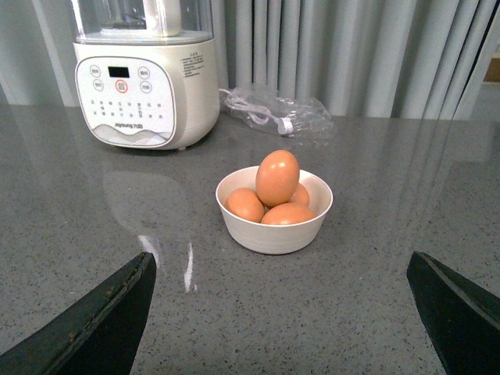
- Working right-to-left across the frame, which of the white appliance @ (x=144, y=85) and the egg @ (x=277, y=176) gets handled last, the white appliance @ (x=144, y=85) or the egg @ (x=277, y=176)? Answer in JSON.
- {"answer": "the white appliance"}
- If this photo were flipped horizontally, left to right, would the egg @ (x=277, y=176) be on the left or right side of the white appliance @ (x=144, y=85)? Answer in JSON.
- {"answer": "left"}
